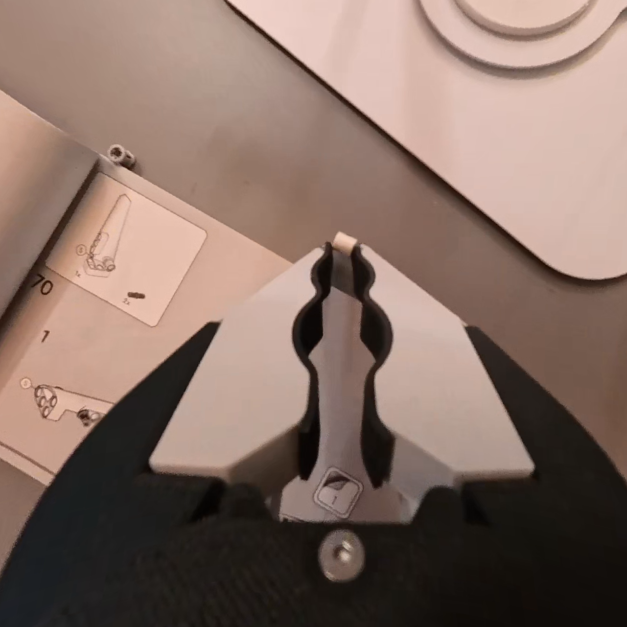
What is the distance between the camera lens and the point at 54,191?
0.502 feet

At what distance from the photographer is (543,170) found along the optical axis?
145 mm

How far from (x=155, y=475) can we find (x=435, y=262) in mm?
125

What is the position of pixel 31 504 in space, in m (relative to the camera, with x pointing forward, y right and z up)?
(0.180, -0.114, -0.077)

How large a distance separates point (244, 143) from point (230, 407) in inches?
4.96

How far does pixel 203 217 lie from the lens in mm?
166

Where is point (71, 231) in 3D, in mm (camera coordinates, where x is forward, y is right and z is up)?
(173, -100, 36)

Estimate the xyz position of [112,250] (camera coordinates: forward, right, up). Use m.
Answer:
(0.171, -0.083, 0.028)

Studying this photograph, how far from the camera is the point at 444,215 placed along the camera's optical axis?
0.155m

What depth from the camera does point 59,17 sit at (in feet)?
0.563

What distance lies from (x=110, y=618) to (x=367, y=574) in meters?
0.030

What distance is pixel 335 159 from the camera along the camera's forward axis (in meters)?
0.159

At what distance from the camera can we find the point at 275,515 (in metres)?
0.153

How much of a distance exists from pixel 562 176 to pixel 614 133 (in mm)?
27

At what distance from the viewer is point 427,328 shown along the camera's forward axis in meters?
0.092

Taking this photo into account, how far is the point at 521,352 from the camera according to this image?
0.153m

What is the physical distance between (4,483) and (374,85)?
0.734 ft
